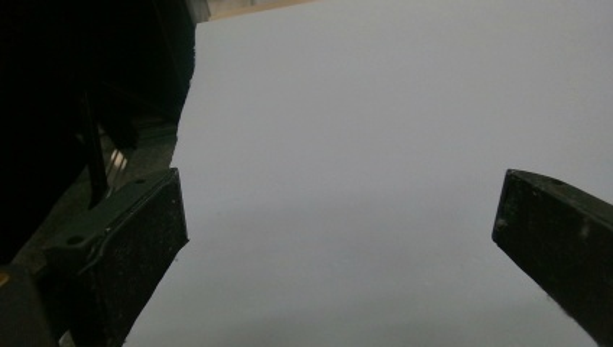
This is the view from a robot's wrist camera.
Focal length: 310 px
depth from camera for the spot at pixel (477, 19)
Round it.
30 centimetres
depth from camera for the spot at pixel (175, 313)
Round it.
15 centimetres
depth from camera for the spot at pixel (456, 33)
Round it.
29 centimetres
